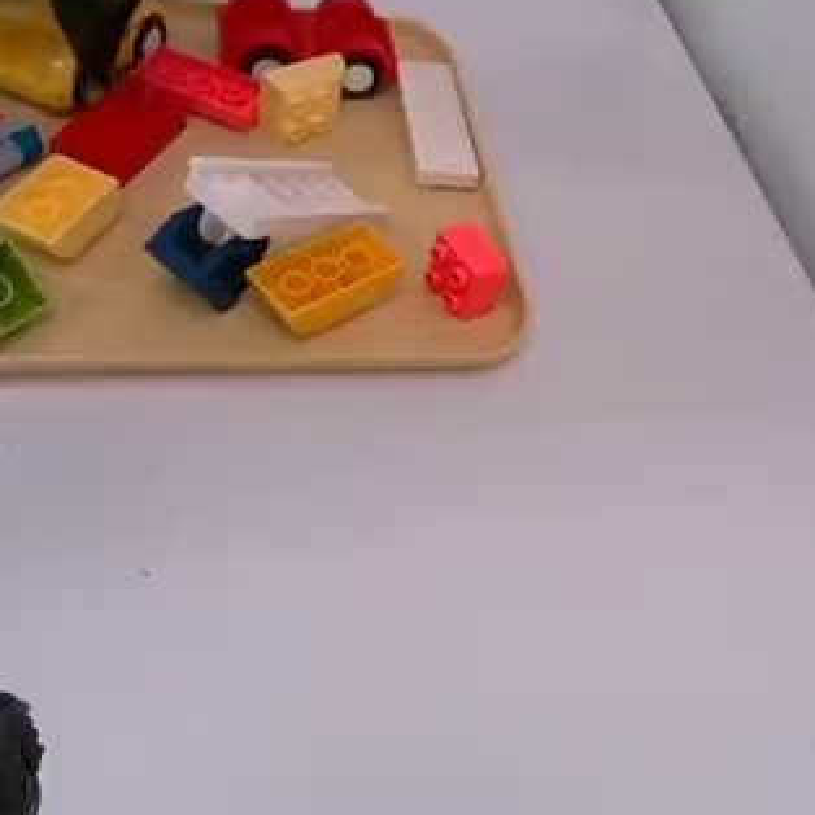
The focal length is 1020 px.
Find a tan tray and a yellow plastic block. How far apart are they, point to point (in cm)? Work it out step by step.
Tan tray: pixel (123, 320), depth ≈ 42.8 cm
Yellow plastic block: pixel (343, 271), depth ≈ 45.1 cm
Difference across the image ≈ 9.2 cm
Depth difference = 45.1 - 42.8 = 2.3 cm
Distance = √(difference across the image² + depth difference²) = √(9.2² + 2.3²) = 9.5 cm
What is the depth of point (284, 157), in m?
0.518
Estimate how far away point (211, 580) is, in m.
0.367
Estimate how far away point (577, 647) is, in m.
0.387
